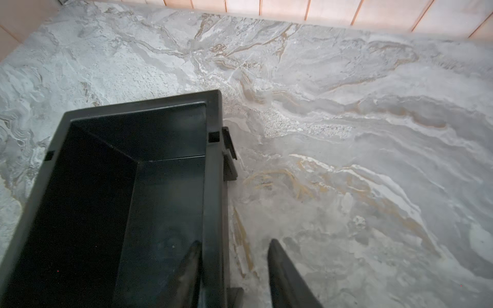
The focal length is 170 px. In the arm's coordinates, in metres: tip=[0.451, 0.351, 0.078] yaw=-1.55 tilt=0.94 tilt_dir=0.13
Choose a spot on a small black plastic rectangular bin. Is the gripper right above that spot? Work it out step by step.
Small black plastic rectangular bin: pixel (212, 173)
Going straight down, the gripper lands at: (250, 249)
Offset right in the image ≈ -0.012 m
Offset up in the image ≈ 0.035 m
Image right, in the arm's axes = (cos(yaw), sin(yaw)) = (cos(-1.55), sin(-1.55)) = (0.021, -1.000)
Image up, in the arm's axes = (-sin(yaw), cos(yaw)) = (1.000, 0.021)
Move = offset right * image right + offset up * image up = -0.012 * (0.021, -1.000) + 0.035 * (1.000, 0.021) = (0.035, 0.013) m
New position = tip + move = (0.451, 0.351) + (0.035, 0.013) = (0.486, 0.364) m
Distance to move = sqrt(0.035^2 + 0.013^2) = 0.037 m
Lined up (within 0.02 m)? 0.037 >= 0.02, so no
